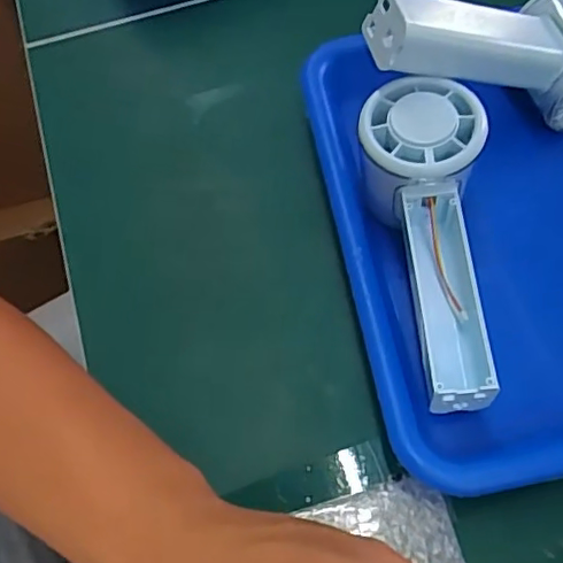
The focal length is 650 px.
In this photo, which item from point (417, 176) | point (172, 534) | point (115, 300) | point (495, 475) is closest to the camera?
point (172, 534)

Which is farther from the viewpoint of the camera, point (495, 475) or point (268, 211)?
point (268, 211)

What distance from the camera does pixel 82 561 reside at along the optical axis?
234 mm

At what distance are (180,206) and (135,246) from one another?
0.03 metres

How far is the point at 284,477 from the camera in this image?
288 millimetres

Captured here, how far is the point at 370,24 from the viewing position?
0.975 ft

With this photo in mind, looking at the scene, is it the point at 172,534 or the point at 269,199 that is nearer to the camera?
the point at 172,534

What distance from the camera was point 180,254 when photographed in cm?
35.0

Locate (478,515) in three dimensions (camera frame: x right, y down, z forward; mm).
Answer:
(84, 99, 275)

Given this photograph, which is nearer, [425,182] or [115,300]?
[425,182]

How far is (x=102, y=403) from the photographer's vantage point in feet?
0.92

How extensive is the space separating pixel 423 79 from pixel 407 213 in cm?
6.3

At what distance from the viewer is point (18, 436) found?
0.881ft

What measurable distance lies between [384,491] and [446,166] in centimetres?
14.4

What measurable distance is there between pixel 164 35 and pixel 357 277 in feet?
0.75

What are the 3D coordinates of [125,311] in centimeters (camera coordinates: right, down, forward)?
(-7.9, 1.5, 33.7)

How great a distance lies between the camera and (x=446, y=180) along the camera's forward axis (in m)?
0.29

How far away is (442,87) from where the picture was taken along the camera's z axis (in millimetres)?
302

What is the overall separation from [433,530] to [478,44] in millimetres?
214

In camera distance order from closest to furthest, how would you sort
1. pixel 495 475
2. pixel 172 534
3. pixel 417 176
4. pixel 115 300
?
pixel 172 534
pixel 495 475
pixel 417 176
pixel 115 300

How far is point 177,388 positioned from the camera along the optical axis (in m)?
0.32

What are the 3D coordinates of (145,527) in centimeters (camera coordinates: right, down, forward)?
(-4.8, 8.6, 23.3)

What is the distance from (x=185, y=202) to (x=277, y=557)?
0.21 meters
